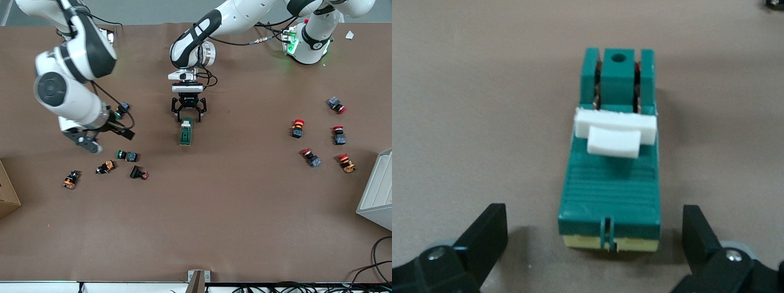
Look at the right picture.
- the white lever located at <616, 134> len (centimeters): 2.3
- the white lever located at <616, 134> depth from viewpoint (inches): 5.5
